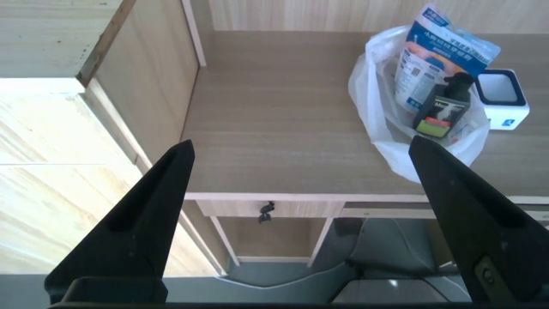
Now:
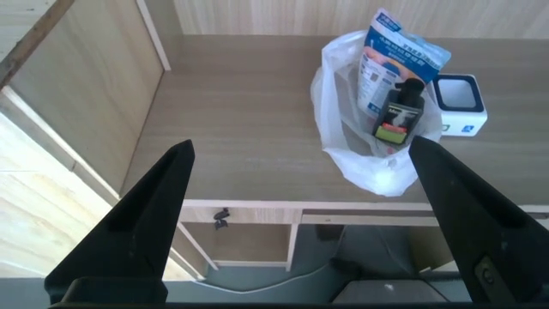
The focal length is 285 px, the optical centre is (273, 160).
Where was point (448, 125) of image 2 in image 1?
[489, 119]
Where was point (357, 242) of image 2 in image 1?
[376, 238]
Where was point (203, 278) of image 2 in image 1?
[226, 274]
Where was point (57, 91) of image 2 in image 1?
[127, 84]
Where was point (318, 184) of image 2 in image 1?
[365, 177]
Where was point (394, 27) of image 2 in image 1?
[441, 22]
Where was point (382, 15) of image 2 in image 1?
[428, 10]
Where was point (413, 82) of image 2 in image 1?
[463, 76]
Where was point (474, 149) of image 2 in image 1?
[513, 143]
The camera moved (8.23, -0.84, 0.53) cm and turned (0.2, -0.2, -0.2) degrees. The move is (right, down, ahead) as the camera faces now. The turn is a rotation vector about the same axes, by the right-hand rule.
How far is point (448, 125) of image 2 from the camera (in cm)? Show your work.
Same point in image 1: (489, 119)
Lens distortion: small
With the camera's turn undone = (489, 119) rotated by (-0.2, 0.2, 0.2) degrees = (491, 121)
Disparity in x = 491 − 448 = 43 px
Pixels from centre = 491 − 273 = 218 px
Depth = (focal length × move right − pixels from centre × move ahead) / disparity = (285 × 8.23 − 218 × 0.53) / 43 = (2345.55 − 115.54) / 43 = 2230.01 / 43 = 51.9 cm
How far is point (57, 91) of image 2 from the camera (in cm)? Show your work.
Same point in image 1: (127, 84)
Lens distortion: small
With the camera's turn undone = (127, 84) rotated by (-0.2, 0.2, 0.2) degrees = (129, 85)
Disparity in x = 129 − 57 = 72 px
Pixels from centre = 129 − 273 = -144 px
Depth = (focal length × move right − pixels from centre × move ahead) / disparity = (285 × 8.23 − (-144) × 0.53) / 72 = (2345.55 − (-76.32)) / 72 = 2421.87 / 72 = 33.6 cm
